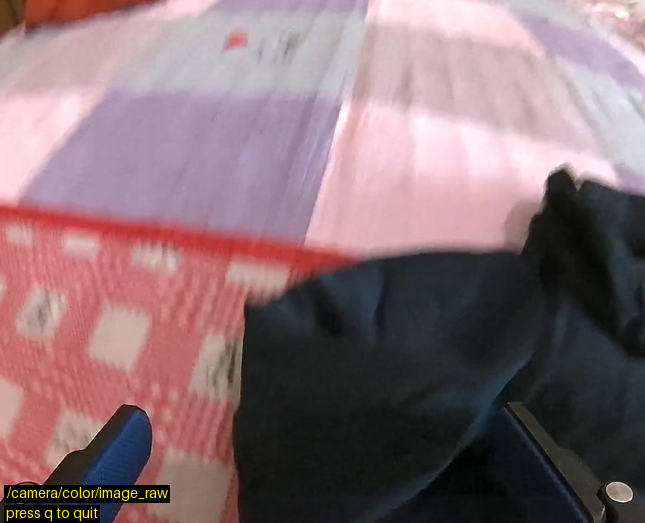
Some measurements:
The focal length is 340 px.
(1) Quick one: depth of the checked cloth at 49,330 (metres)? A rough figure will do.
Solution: ~0.17 m
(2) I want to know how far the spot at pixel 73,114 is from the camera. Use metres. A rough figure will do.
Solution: ~0.29 m
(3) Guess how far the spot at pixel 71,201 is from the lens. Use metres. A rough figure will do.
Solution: ~0.23 m
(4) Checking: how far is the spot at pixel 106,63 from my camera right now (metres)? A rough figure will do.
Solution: ~0.34 m
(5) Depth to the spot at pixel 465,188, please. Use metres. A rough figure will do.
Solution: ~0.24 m
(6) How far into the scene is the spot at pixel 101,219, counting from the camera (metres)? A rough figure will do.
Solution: ~0.22 m
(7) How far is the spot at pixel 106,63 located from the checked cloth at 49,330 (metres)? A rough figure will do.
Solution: ~0.36 m
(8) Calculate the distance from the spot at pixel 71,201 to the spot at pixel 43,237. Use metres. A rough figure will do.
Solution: ~0.04 m
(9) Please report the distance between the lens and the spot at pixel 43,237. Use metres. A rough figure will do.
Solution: ~0.21 m
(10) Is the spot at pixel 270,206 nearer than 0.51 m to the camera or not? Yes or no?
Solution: yes
